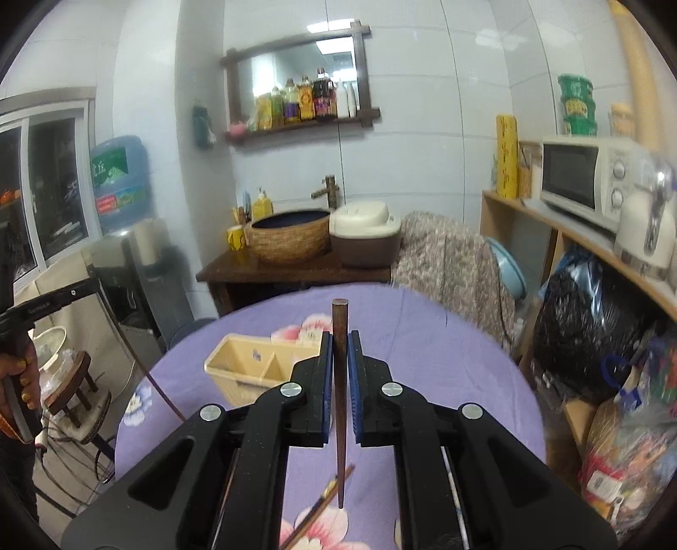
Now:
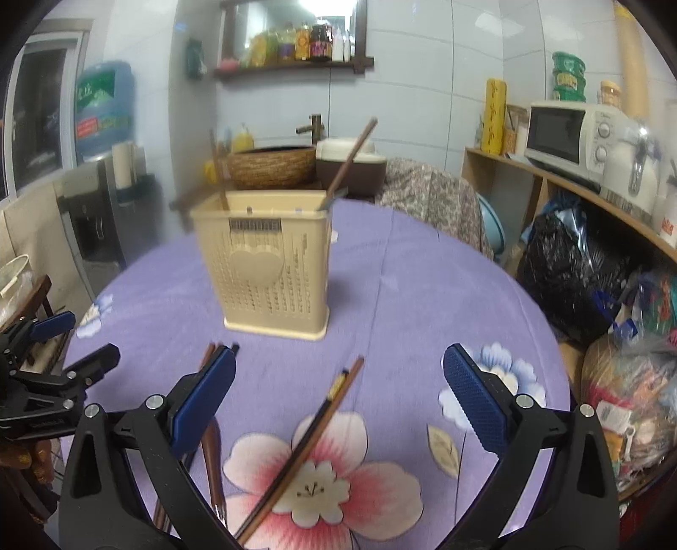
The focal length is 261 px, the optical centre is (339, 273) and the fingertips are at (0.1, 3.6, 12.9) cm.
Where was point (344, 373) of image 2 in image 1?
[336, 478]
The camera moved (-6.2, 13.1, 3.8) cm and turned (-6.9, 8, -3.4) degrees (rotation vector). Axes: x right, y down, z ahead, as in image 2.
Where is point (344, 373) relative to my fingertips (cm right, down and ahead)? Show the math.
In image 1: (336, 478)
Lens distortion: too large to triangulate
Depth ≈ 25.3 cm
Right of the camera ≈ 0.5 cm
Down from the camera ≈ 10.3 cm
Offset = (right, down, depth) − fingertips = (0.5, 10.3, 25.3) − (0.1, 3.6, 12.9) = (0.4, 6.7, 12.4) cm
Between the fingers? no
